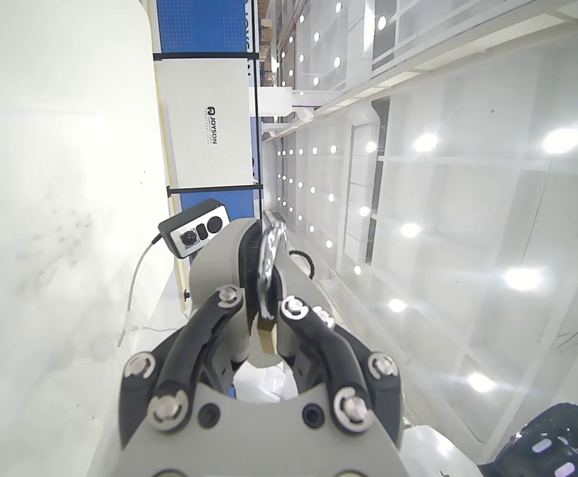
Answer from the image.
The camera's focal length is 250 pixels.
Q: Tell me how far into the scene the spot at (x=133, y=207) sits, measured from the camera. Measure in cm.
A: Maybe 38.5 centimeters.
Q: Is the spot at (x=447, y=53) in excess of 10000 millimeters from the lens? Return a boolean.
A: False
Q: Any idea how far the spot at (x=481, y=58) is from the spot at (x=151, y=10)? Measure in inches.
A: I get 215.1 inches.
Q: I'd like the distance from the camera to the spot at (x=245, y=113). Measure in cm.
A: 265.8 centimeters from the camera.
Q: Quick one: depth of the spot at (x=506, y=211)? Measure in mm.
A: Maybe 4521 millimeters.
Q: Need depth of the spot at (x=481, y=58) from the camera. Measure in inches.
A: 177.1 inches, roughly.
